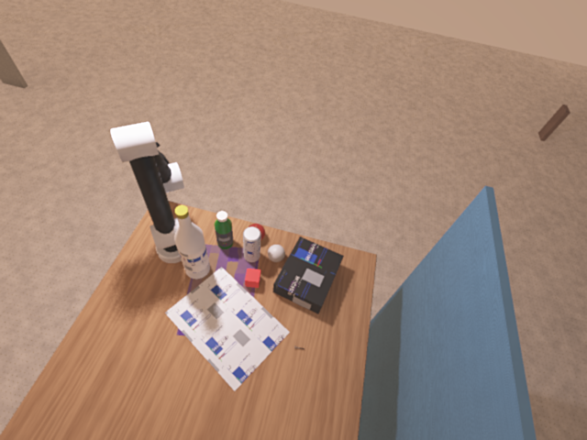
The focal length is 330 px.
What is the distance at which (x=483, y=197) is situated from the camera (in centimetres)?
81.6

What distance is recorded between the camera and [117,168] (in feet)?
8.12

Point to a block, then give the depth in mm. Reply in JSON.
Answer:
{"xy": [252, 278], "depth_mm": 1002}

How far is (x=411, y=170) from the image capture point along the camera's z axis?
109.67 inches

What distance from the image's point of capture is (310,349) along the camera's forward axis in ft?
3.08

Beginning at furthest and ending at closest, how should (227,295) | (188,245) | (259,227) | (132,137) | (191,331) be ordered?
(259,227), (227,295), (191,331), (188,245), (132,137)

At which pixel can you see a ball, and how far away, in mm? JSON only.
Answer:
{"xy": [276, 253], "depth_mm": 1050}

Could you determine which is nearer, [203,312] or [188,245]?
[188,245]

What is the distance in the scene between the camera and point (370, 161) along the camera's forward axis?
279.4 centimetres

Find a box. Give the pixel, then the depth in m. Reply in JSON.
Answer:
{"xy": [307, 274], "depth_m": 1.007}

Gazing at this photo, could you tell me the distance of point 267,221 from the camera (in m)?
2.33

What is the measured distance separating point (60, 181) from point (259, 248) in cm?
206.0

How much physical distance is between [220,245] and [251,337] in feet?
1.03

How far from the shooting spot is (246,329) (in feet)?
3.12

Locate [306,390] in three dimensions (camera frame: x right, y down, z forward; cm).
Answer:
(3.5, 45.2, 87.5)

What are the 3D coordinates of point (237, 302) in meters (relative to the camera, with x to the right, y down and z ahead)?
(-0.170, 0.247, 0.997)

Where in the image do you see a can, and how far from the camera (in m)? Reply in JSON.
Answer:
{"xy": [251, 244], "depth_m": 0.985}

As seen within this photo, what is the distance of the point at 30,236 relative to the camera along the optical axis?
207.7 centimetres

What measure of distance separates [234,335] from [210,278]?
195mm

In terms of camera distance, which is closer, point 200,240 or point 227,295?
point 200,240

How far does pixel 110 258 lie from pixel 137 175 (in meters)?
1.47
